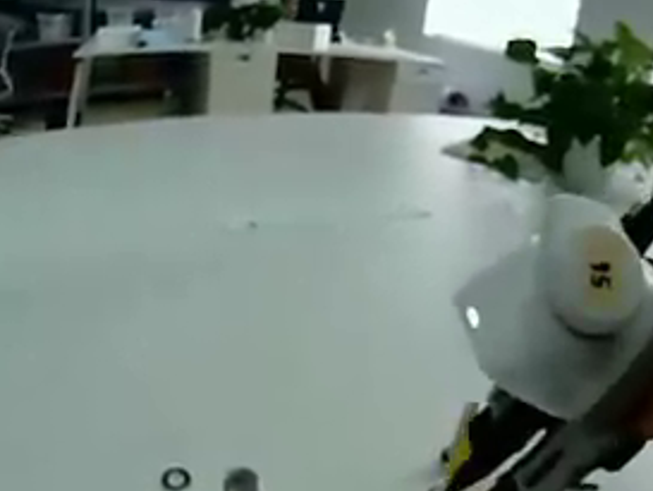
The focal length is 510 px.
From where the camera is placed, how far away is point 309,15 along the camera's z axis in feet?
11.793

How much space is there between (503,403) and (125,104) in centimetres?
458.0

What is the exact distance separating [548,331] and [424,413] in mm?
231

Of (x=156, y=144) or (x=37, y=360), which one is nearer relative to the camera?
(x=37, y=360)

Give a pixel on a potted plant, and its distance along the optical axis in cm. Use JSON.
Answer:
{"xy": [596, 108], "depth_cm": 83.2}

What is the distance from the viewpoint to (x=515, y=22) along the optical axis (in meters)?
3.335

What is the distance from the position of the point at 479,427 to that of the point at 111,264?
0.418 metres

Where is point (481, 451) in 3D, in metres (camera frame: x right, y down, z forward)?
(0.087, 0.115, 0.259)

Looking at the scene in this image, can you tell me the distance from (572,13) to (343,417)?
3397 mm

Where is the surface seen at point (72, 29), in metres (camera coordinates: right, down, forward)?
(-2.636, -2.264, 4.451)

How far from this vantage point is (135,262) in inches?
20.74

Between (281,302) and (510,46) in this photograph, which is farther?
(510,46)

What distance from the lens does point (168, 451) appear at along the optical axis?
313 mm

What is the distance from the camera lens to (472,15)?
12.332ft

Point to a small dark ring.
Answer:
(178, 480)

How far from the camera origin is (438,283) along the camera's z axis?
53.9cm

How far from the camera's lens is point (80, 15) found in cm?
441.7

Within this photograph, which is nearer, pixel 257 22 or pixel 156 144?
pixel 156 144

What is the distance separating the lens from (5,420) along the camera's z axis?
1.025 feet
